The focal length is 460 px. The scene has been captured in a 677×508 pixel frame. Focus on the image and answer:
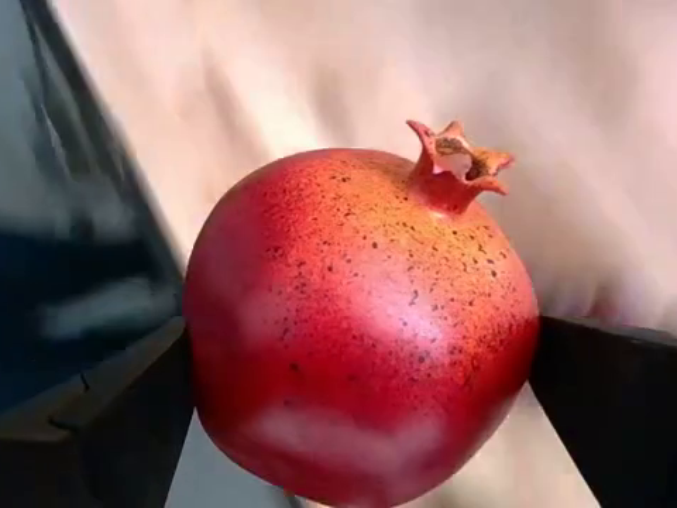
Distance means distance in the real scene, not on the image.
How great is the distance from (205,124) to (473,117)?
0.548 ft

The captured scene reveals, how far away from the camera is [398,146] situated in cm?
25.1

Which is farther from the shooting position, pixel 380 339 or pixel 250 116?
pixel 250 116

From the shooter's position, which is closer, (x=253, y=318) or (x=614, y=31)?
(x=253, y=318)

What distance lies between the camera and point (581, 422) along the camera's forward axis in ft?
0.28

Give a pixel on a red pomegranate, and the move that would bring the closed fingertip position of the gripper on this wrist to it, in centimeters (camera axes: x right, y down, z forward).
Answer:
(361,325), offset (-0.1, -0.7, -3.2)

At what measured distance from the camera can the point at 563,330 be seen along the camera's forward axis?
0.09 metres

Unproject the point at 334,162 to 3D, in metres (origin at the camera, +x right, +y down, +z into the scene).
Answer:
(-0.001, -0.018, 0.092)

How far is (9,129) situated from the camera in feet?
1.20

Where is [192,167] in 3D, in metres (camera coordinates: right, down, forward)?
(-0.098, -0.058, 0.302)

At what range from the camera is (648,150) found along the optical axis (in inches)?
8.32

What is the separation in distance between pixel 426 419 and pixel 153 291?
0.29 m

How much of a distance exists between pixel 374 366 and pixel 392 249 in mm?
20

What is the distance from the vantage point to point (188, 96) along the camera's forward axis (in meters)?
0.30

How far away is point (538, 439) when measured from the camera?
0.800 ft

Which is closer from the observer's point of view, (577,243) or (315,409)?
(315,409)

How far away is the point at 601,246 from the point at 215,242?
0.20m

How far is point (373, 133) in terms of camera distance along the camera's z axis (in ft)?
0.84
